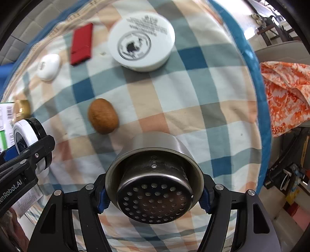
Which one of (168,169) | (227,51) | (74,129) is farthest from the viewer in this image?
(74,129)

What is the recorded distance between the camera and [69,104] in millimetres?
137

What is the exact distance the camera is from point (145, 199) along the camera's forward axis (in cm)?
7.1

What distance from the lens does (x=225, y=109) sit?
122 millimetres

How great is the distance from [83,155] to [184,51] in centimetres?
19.3

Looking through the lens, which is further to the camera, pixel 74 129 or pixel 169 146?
pixel 74 129

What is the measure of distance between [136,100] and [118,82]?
0.104 ft

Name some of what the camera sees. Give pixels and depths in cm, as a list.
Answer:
- strainer (155, 174): 6.7 cm

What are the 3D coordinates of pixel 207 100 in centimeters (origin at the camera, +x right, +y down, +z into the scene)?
(6.2, -3.5, 12.4)

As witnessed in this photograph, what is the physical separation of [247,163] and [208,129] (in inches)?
3.53

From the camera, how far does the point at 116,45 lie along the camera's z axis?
0.09 metres

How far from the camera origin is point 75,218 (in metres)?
0.17

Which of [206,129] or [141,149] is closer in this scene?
[141,149]

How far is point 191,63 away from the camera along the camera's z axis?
0.12 m

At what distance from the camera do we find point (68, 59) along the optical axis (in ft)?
0.41

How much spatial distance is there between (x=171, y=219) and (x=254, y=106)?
0.553 ft

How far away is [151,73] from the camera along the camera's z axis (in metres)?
0.12

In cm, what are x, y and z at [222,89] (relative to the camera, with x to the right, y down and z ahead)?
(8.1, -5.0, 11.7)
